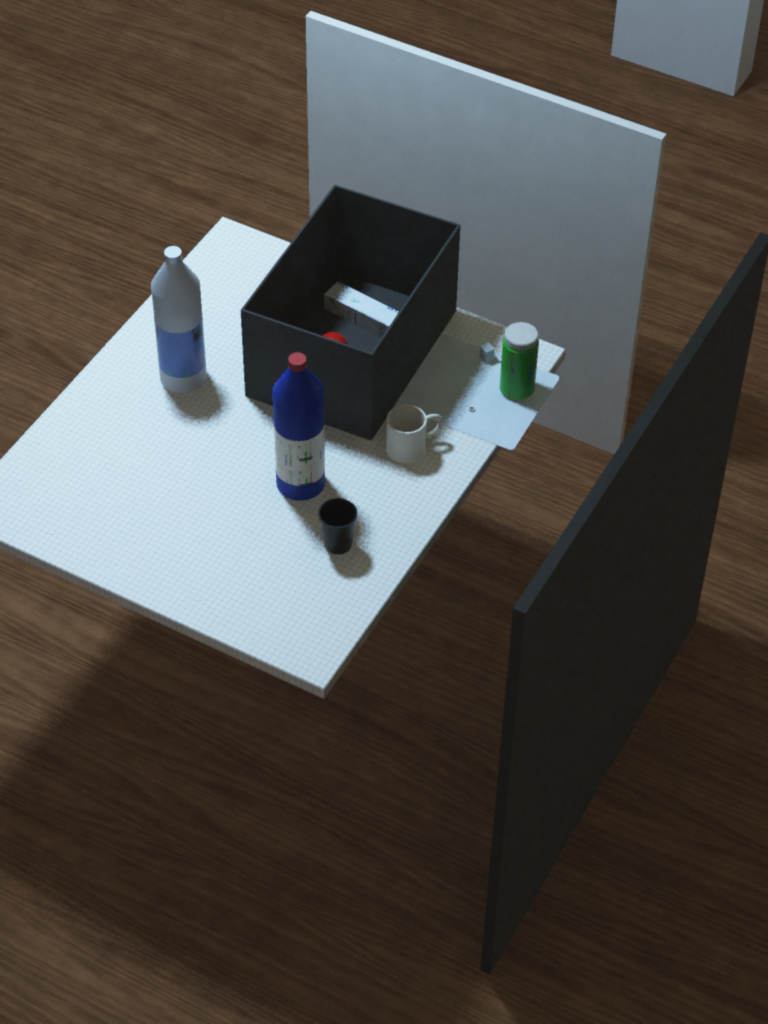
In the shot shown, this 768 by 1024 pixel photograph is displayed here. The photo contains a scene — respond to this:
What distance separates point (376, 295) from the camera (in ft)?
13.564

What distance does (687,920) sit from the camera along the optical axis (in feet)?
12.992

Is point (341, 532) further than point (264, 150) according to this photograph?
No

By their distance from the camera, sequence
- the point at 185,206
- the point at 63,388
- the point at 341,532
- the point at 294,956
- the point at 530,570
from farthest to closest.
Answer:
the point at 185,206
the point at 63,388
the point at 530,570
the point at 294,956
the point at 341,532

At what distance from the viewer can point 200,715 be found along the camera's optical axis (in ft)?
13.954

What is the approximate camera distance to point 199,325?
3.862 m

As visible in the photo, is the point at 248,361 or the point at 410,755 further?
the point at 410,755

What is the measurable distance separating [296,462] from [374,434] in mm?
229

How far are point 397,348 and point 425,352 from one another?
0.180 metres

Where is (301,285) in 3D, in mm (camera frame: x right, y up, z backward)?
(-156, 427, -4023)

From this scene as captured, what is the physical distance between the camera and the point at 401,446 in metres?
3.817

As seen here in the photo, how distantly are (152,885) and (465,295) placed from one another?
4.792 feet

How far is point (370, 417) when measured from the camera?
384.0 cm

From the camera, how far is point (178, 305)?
379.2 centimetres

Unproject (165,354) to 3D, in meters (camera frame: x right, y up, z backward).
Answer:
(-0.399, 0.288, -3.894)

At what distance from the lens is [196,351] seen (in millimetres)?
3896

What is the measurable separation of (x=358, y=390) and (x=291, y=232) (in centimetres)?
148.5
